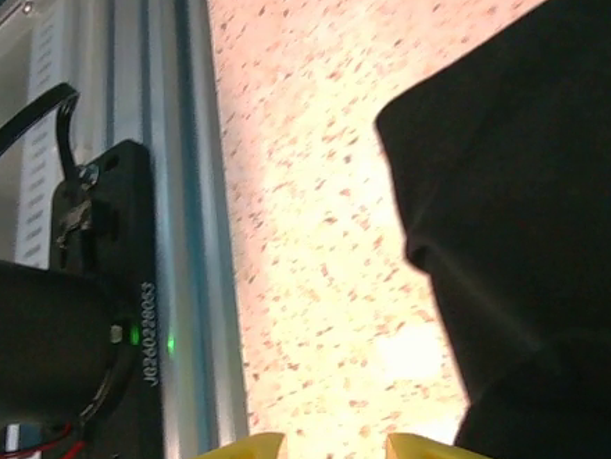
The distance from the camera to the dark motor housing at column 7, row 335 is 18.7 cm.
The camera is separated from the surface at column 571, row 264 by 12.7 cm.
Looking through the camera, the surface at column 453, row 395 is about 15.1 cm away.
The surface at column 465, row 39 lies at roughly 18.3 cm from the camera.
Of the surface at column 370, row 426 and the surface at column 363, row 34, the one nearer the lens is the surface at column 370, row 426.
The surface at column 449, row 458 appears at a camera distance of 7.6 cm.
